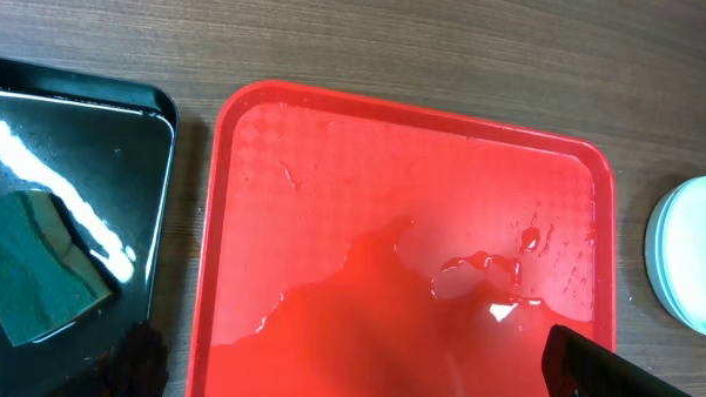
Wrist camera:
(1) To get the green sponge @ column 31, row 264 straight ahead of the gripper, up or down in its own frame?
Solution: Down.
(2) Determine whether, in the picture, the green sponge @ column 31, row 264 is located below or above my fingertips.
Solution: Above.
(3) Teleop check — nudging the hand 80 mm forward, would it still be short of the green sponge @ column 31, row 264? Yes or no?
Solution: Yes.
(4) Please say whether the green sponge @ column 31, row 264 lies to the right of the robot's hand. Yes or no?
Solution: No.
